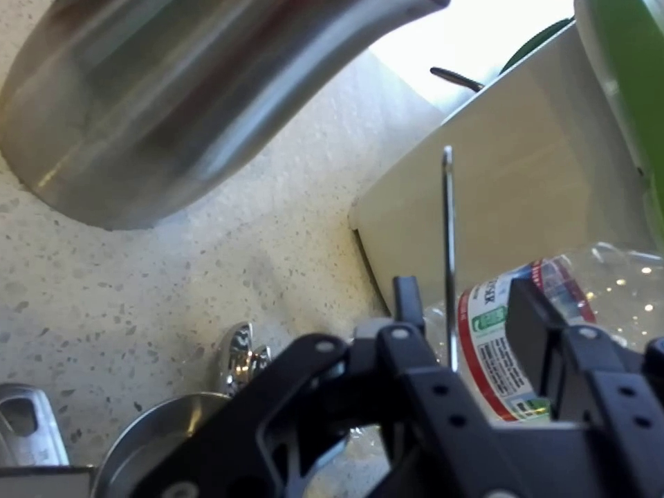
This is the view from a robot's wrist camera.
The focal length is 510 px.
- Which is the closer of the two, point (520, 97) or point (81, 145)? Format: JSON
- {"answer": "point (81, 145)"}
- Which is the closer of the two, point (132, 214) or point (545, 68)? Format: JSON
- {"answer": "point (132, 214)"}
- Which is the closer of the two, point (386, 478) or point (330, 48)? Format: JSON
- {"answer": "point (386, 478)"}
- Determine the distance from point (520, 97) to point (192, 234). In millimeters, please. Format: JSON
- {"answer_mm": 190}
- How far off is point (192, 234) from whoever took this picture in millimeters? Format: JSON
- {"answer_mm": 249}
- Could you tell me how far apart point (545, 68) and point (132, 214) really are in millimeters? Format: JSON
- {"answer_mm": 218}
